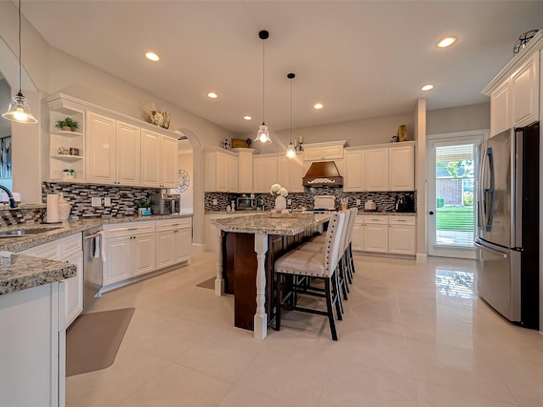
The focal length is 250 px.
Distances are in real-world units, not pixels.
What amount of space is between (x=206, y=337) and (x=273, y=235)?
3.27ft

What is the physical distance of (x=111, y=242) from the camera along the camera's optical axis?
291 centimetres

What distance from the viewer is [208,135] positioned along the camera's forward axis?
18.1 feet

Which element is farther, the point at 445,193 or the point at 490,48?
the point at 445,193

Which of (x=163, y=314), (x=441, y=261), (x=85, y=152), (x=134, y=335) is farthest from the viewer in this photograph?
(x=441, y=261)

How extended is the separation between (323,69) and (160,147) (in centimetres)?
269

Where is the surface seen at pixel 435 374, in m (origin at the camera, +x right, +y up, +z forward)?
(1.06, -1.10, 1.61)

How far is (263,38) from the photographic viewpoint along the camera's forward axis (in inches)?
107

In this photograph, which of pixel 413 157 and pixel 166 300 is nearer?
pixel 166 300

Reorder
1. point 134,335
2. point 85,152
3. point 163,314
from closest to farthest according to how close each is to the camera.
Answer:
point 134,335 → point 163,314 → point 85,152

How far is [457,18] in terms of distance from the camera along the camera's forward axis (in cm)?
246

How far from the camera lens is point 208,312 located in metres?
2.46

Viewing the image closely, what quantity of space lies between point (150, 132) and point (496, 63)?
15.9 feet

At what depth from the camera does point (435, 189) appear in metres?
4.96

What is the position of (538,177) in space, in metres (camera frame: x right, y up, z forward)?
(2.25, 0.22, 2.13)

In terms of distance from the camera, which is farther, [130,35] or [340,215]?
[130,35]

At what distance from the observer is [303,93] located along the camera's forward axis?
417 cm

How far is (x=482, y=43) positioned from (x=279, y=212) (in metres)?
3.08

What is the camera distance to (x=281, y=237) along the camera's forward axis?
244 cm

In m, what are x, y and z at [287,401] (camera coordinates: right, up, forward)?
(0.09, -1.11, 1.38)

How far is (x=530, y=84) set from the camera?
219cm

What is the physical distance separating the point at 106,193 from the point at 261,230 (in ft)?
9.06

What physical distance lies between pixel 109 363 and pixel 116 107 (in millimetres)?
3307
